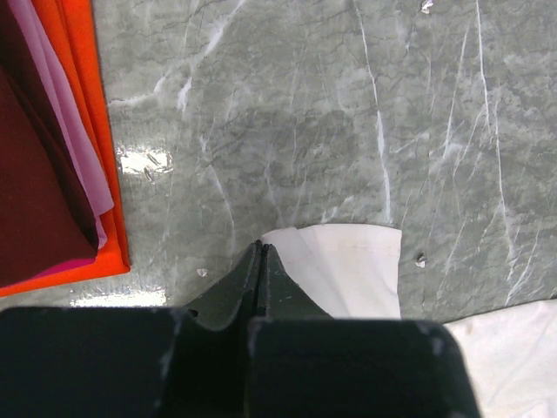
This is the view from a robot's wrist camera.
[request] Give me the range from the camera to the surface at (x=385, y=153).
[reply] About 10.2 inches.
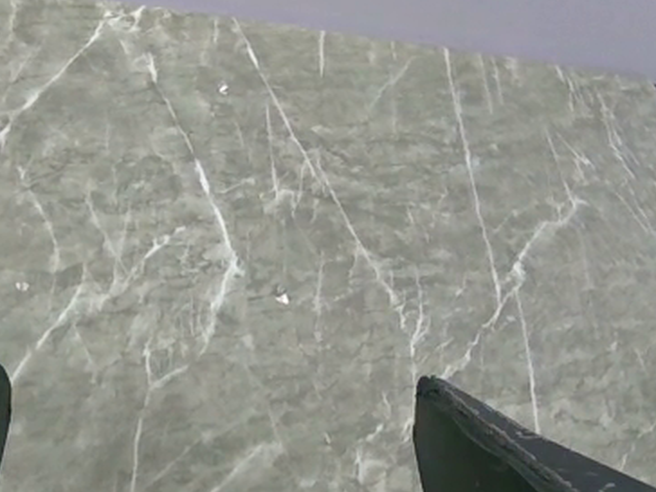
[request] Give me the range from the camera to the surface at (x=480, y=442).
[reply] About 4.3 inches.
